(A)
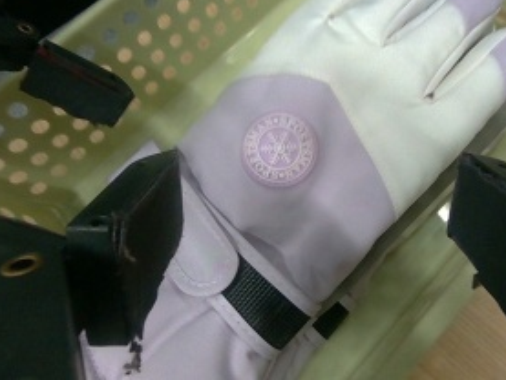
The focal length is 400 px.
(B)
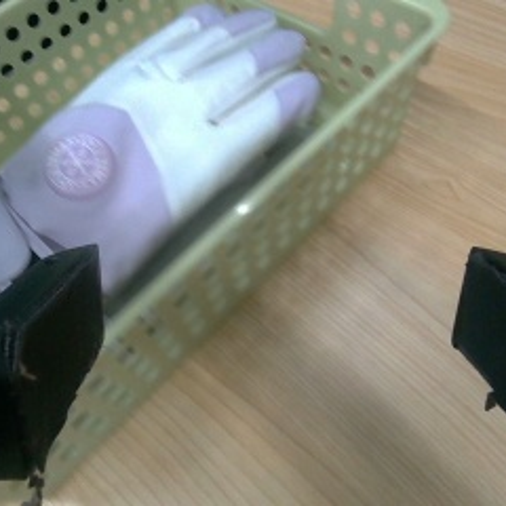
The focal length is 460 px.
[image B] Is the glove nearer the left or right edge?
Left.
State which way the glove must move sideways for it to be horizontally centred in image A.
Left.
